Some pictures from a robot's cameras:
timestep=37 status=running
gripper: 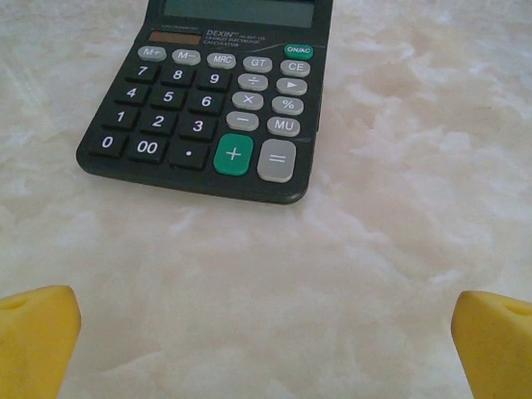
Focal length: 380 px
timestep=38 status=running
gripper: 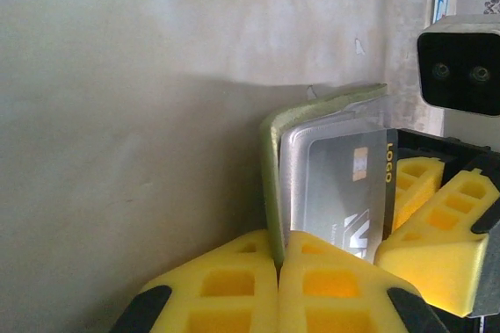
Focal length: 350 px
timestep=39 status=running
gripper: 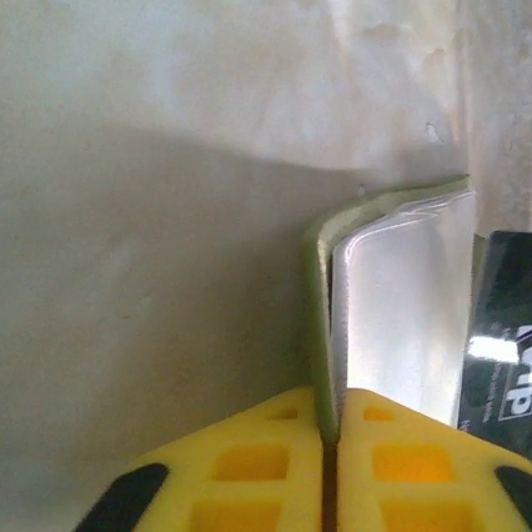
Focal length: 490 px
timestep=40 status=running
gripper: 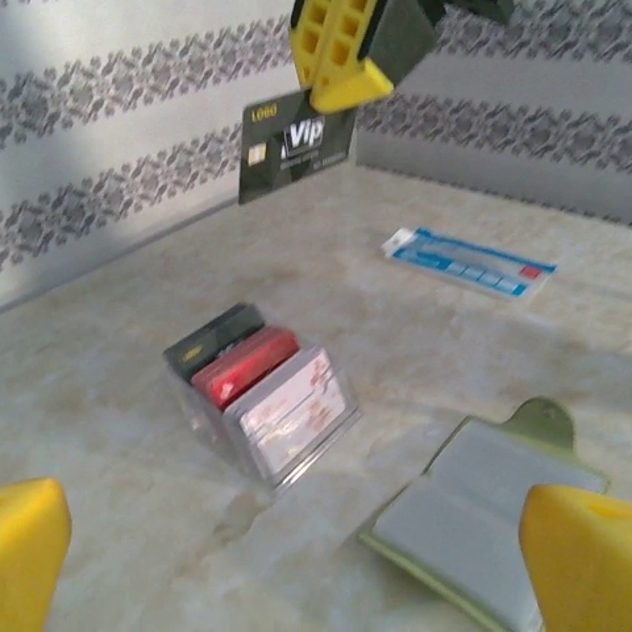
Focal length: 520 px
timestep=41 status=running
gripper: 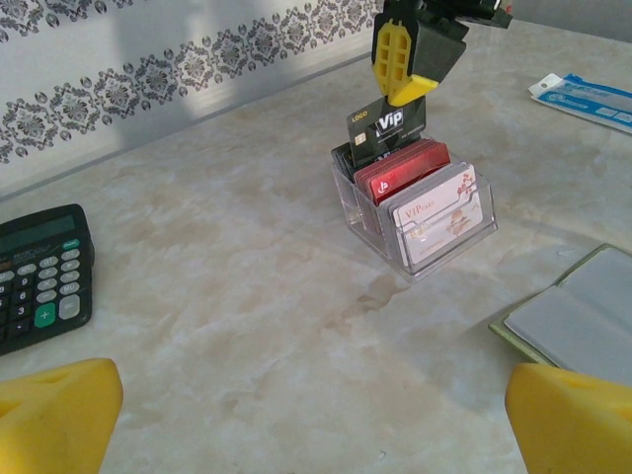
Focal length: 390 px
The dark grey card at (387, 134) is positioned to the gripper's right.
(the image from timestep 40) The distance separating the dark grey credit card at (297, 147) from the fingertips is 215 mm.
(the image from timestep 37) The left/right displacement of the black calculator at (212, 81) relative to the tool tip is 29 mm left.
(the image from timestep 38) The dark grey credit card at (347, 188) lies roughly 29 mm from the fingertips.
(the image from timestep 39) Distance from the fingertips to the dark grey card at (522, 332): 78 mm.
